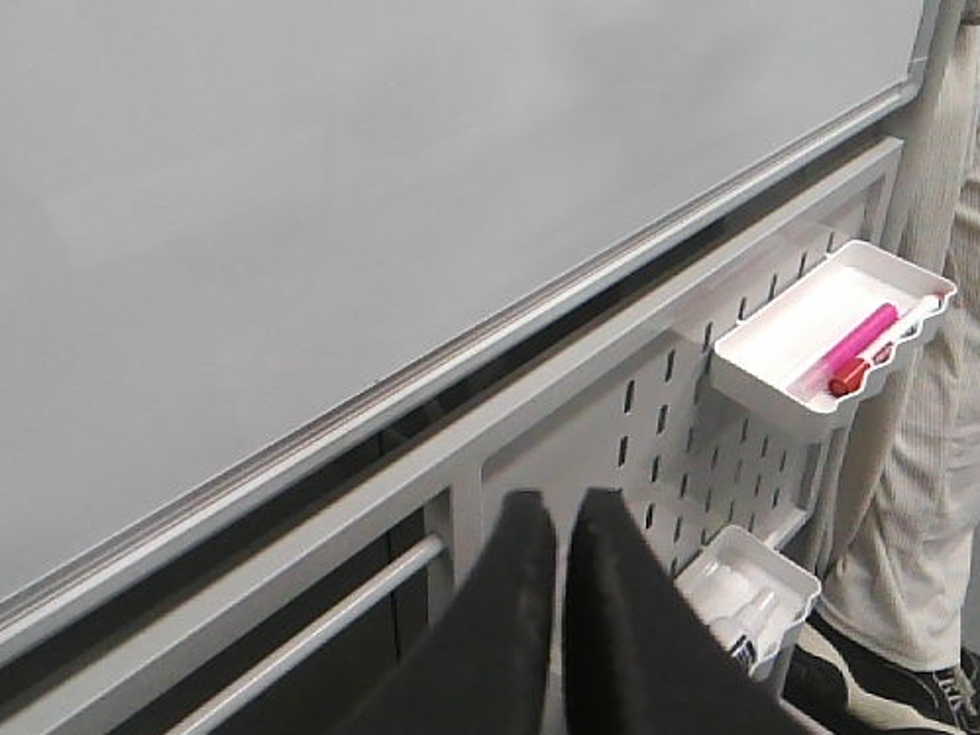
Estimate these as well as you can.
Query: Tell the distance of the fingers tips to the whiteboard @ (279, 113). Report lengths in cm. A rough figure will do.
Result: 20 centimeters
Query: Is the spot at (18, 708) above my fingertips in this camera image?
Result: no
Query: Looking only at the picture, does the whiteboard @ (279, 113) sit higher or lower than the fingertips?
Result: higher
